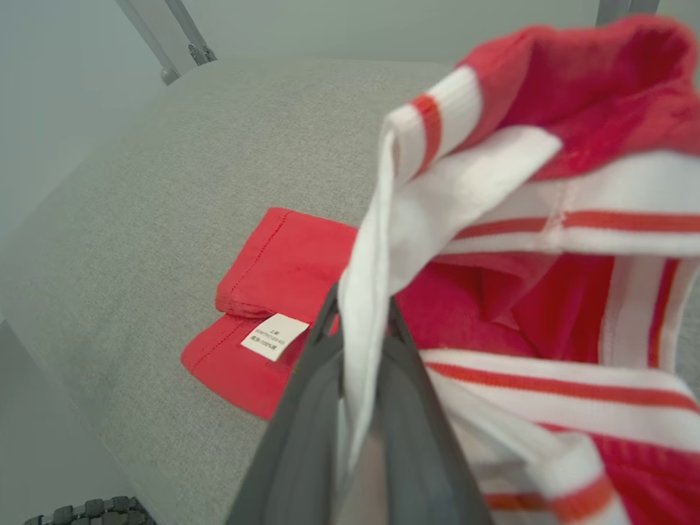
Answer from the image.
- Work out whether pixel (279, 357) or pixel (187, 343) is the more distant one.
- pixel (187, 343)
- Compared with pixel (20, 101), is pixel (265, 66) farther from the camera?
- no
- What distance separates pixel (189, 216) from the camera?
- 325 mm
